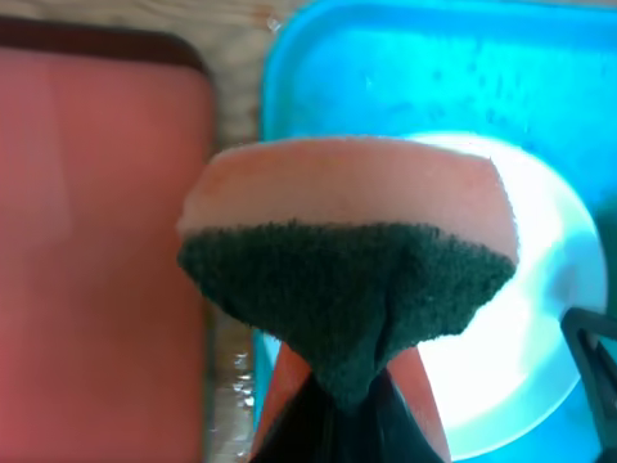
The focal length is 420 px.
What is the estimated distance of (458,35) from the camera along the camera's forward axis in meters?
0.211

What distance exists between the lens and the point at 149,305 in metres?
0.248

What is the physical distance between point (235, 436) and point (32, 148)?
0.661 feet

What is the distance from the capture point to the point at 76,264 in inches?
9.66

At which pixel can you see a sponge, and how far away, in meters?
[347,245], 0.062 meters

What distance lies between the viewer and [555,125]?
21.8cm

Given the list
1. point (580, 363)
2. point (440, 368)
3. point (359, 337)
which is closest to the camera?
point (359, 337)

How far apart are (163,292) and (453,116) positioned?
0.620 feet

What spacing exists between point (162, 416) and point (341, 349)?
0.758ft

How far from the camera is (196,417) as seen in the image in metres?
0.260

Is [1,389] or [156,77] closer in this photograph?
[156,77]

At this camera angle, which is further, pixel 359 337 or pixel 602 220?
pixel 602 220

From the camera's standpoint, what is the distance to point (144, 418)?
0.859 feet

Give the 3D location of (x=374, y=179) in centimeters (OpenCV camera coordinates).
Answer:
(1.0, -0.8, 6.4)

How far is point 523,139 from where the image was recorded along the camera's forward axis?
0.722 feet

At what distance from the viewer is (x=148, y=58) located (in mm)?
220

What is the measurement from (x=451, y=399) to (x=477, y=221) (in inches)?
8.77

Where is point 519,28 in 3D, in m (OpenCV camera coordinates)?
(0.109, -0.105, 0.205)
